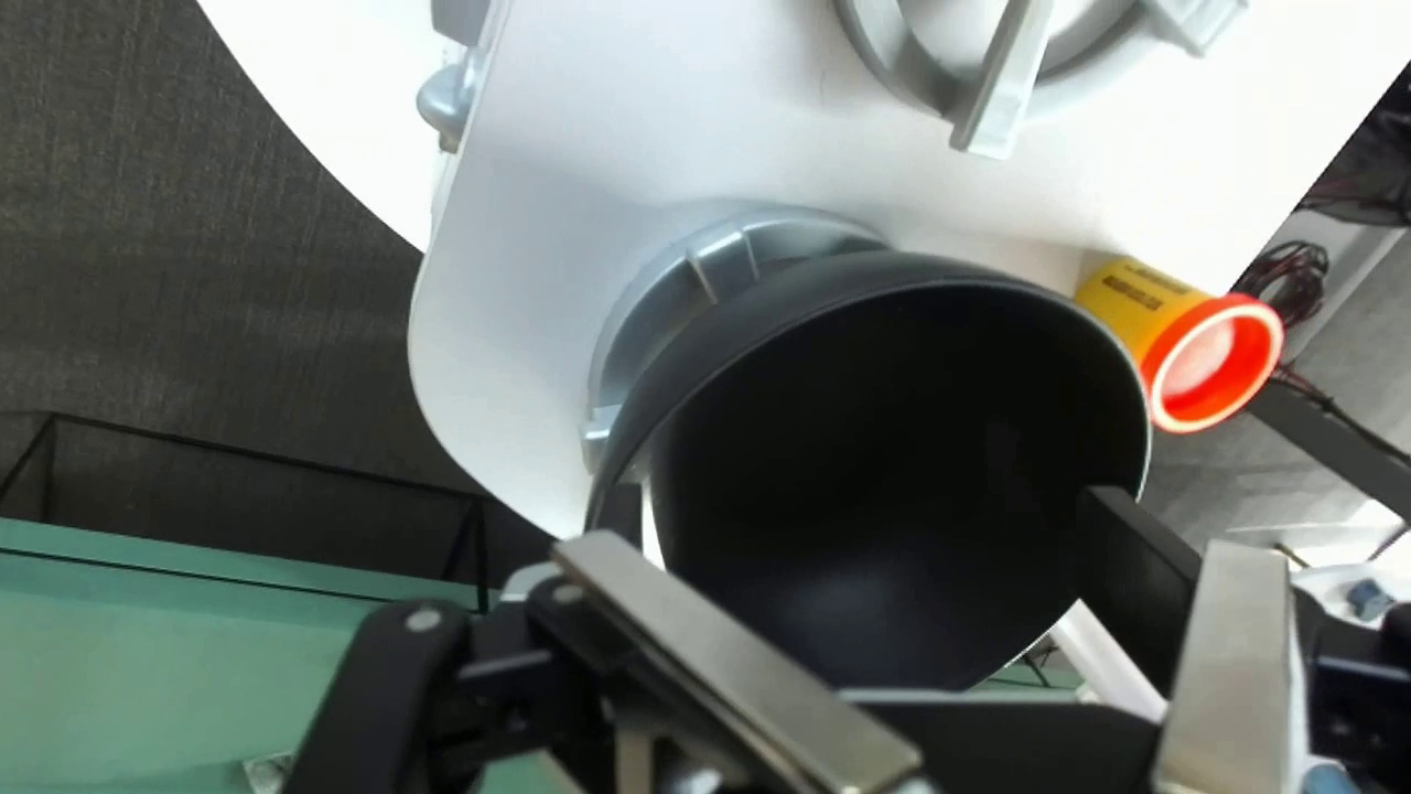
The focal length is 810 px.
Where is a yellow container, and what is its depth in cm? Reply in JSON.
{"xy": [1203, 340], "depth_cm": 29.8}
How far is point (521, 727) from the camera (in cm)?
11.1
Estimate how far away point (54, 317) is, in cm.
133.0
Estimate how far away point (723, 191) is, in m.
0.26
